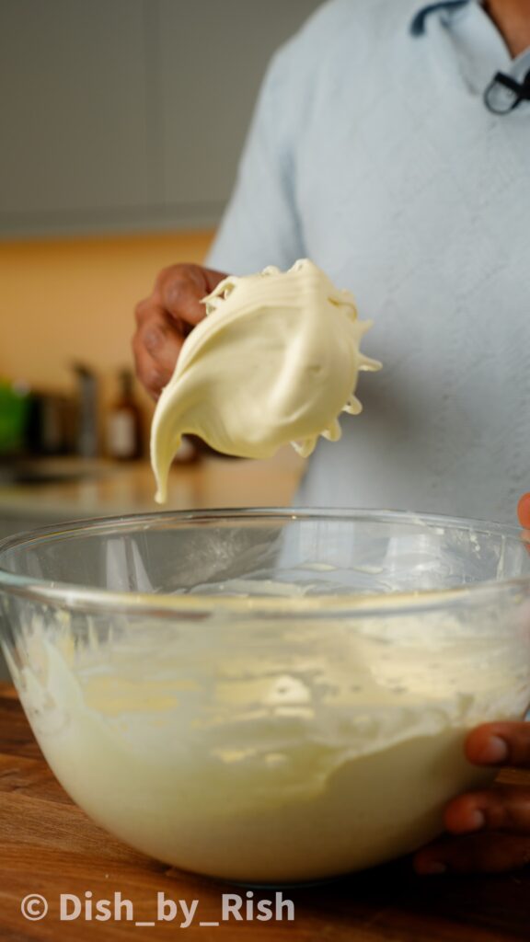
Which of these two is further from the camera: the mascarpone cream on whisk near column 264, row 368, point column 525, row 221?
point column 525, row 221

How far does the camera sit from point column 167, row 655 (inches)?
24.9 in

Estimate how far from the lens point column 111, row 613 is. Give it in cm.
63.5 cm

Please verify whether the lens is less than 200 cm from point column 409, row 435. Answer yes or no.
yes

